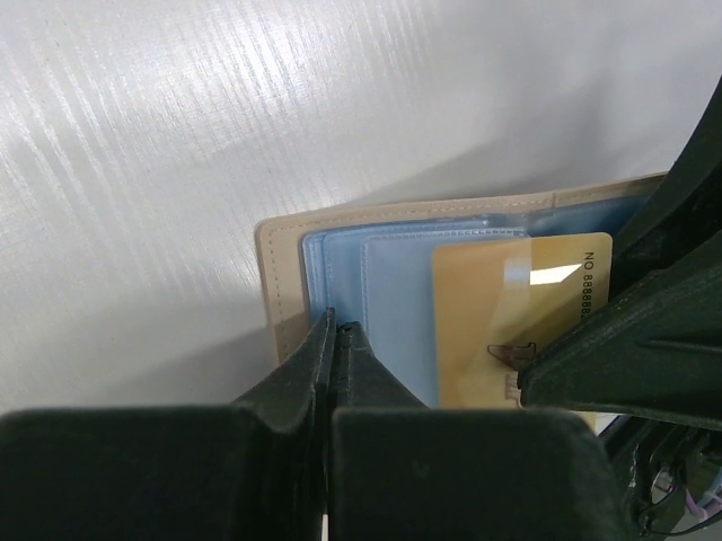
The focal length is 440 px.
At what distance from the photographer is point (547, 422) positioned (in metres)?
0.033

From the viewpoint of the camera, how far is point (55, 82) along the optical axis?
10.6cm

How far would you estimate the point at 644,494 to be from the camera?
1.044 feet

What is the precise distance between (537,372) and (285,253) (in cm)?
8.4

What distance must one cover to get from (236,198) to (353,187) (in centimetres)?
4.1

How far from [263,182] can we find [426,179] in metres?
0.065

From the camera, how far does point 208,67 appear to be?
0.123 metres

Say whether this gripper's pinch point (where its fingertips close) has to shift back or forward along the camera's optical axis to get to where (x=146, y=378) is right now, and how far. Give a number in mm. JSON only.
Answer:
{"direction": "back", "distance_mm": 22}

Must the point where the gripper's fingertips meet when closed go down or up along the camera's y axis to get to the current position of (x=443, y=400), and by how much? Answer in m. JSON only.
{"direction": "down", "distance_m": 0.025}

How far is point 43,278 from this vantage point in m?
0.111

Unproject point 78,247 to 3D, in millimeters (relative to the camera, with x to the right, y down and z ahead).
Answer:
(-74, -7, 114)

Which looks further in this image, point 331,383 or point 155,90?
point 155,90

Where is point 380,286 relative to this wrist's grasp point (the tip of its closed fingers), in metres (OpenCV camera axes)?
(0.012, -0.015, -0.002)

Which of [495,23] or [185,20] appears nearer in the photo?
[185,20]

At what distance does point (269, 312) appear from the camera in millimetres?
144

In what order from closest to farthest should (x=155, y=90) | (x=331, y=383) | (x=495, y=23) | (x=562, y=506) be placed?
(x=562, y=506) < (x=331, y=383) < (x=155, y=90) < (x=495, y=23)

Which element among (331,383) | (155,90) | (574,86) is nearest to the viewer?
(331,383)

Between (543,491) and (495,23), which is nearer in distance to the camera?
(543,491)

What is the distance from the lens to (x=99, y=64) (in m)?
0.109

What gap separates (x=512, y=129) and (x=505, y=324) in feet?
0.307

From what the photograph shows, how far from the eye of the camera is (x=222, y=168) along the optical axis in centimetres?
12.9

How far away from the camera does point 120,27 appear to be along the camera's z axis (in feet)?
0.362

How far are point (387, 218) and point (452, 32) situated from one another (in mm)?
79

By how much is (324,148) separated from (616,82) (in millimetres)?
171

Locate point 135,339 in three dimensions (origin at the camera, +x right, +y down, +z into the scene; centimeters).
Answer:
(-6.5, 1.8, 12.5)

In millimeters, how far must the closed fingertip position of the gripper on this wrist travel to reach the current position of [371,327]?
9

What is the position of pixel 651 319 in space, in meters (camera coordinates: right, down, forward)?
(0.077, 0.012, 0.117)
